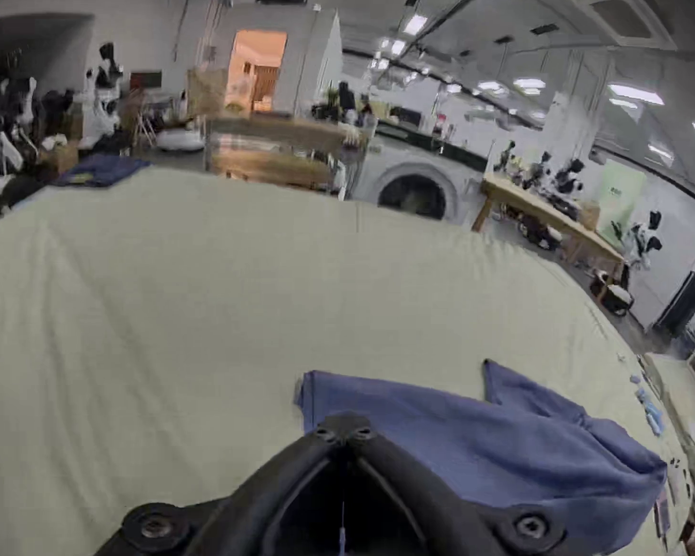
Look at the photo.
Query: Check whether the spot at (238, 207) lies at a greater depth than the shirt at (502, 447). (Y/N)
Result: Y.
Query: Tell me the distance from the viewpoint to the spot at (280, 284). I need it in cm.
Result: 39.2 centimeters.
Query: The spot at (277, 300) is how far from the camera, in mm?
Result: 362 millimeters.
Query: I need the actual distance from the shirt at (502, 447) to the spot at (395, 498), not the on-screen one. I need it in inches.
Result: 9.8 inches.
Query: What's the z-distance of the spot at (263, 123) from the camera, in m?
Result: 1.108 meters.
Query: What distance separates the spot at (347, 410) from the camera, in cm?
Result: 22.8 centimeters.
